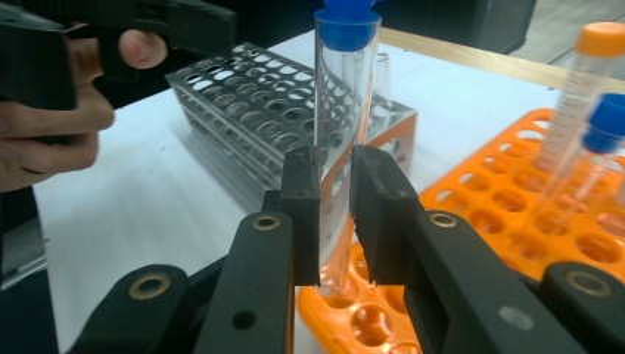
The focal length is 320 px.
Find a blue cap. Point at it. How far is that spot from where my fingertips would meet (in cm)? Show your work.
Where the fingertips would meet: at (337, 195), depth ≈ 11.2 cm
Blue cap: at (602, 137), depth ≈ 12.2 cm
Ahead = object depth - fingertip depth = 12.2 - 11.2 = 1.0 cm
Right of the fingertips ≈ 10.2 cm
Down from the fingertips ≈ -2.1 cm
Distance = √(ahead² + right² + down²) = √(1.0² + 10.2² + (-2.1)²) = 10.5 cm
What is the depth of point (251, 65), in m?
0.323
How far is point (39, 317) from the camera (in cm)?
26.1
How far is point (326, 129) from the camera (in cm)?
7.9
